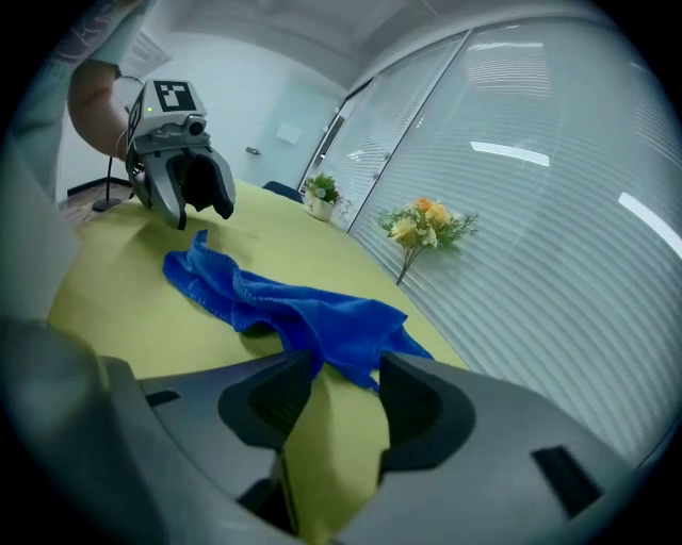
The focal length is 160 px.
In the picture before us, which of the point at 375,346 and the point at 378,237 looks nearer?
the point at 375,346

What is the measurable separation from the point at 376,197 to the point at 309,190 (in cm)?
27.0

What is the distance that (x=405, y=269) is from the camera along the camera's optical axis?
1.342 ft

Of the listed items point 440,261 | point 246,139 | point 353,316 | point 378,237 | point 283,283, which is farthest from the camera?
point 246,139

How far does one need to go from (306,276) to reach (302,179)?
242.5 centimetres

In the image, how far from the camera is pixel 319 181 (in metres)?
0.58

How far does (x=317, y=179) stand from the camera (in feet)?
1.90

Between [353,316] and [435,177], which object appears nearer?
[353,316]

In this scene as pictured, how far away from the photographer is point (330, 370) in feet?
0.41

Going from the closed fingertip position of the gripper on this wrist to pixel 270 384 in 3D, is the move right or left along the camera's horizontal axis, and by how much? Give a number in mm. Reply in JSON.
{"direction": "left", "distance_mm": 26}

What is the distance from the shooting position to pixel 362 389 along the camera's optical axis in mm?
123

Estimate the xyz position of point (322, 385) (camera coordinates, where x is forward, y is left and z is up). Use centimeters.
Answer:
(11.0, 1.7, -8.9)

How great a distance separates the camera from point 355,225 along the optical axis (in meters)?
0.67

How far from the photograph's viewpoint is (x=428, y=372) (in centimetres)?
5.8

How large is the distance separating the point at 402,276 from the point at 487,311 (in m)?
0.22

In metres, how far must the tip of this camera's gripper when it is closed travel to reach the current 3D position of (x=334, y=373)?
0.04

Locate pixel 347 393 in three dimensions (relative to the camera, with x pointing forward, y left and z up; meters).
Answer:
(0.114, -0.003, -0.100)

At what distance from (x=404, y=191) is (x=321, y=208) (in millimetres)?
316

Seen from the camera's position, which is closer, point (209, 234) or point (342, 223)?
point (209, 234)

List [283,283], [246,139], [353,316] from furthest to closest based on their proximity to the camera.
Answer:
[246,139]
[283,283]
[353,316]

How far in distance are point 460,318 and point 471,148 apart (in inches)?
17.71

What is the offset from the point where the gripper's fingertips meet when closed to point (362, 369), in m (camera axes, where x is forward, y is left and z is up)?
(0.026, -0.023, -0.035)

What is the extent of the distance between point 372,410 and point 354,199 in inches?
29.36

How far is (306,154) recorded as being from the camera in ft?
6.45

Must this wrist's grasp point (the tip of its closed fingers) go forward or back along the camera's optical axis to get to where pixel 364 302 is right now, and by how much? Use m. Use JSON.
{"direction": "forward", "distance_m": 0.053}

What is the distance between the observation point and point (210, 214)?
0.23 meters

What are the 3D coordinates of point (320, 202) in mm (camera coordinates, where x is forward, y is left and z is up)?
(598, 95, 272)
